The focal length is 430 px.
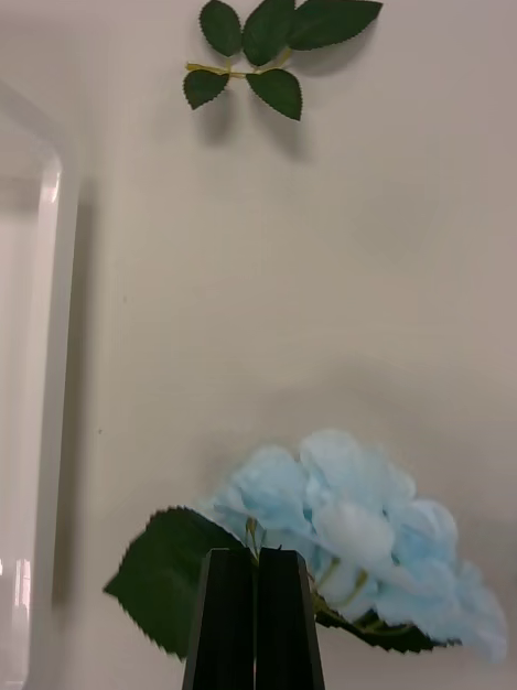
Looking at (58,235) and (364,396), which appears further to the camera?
(364,396)

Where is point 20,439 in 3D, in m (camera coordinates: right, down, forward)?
(-0.161, 0.064, 0.290)

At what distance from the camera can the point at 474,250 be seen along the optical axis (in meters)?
0.304

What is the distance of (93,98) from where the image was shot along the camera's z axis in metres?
0.301

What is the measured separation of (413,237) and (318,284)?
0.076 meters

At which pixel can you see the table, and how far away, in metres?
(232, 280), 0.302 metres

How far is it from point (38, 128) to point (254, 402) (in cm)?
21.5

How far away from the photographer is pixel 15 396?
0.950 feet

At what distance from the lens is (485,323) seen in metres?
0.304

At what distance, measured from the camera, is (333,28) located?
29.6 cm

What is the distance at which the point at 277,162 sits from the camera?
30.3 cm

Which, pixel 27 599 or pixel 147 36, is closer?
pixel 27 599

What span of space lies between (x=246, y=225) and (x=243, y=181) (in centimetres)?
3.1

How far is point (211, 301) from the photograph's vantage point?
302 mm

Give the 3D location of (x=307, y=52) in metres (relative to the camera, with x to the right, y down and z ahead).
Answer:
(0.034, -0.207, 0.303)

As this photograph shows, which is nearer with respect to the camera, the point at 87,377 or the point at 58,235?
the point at 58,235

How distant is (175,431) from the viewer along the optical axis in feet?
0.988

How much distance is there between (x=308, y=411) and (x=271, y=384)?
0.032m
